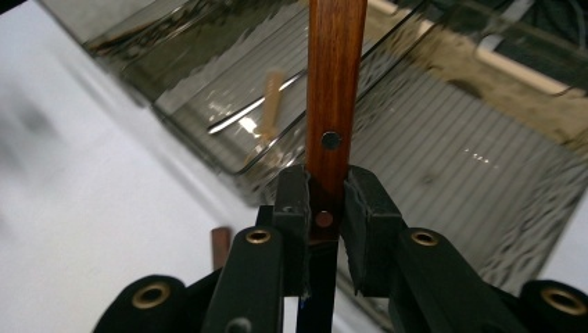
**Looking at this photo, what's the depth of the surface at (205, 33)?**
Roughly 14.4 in.

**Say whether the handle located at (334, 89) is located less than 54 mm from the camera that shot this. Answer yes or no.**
No.

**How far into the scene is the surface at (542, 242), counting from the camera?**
Maybe 7.4 in.

